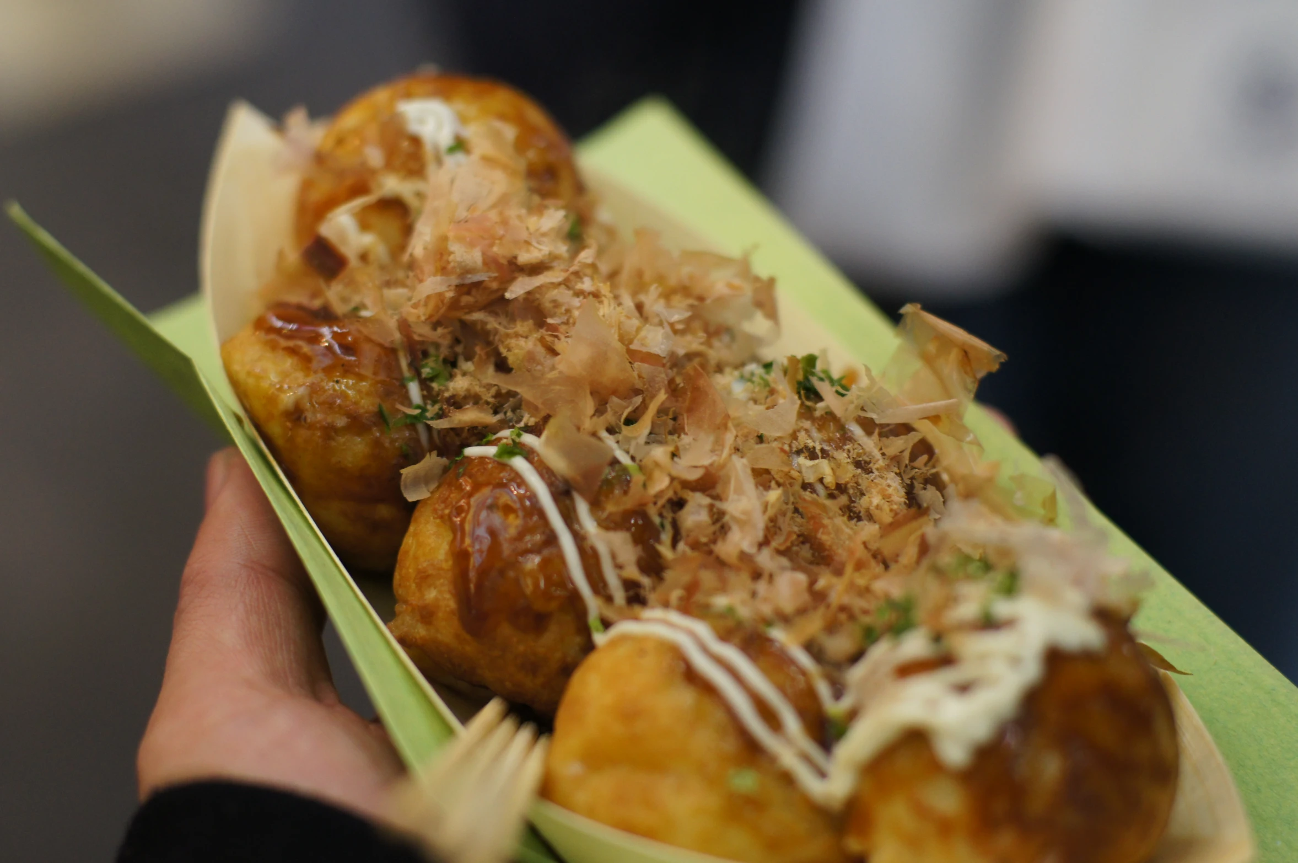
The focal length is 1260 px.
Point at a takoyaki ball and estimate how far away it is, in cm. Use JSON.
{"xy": [403, 153], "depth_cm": 18.9}
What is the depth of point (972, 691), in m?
0.121
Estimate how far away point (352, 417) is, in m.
0.163
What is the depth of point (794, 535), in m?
0.150
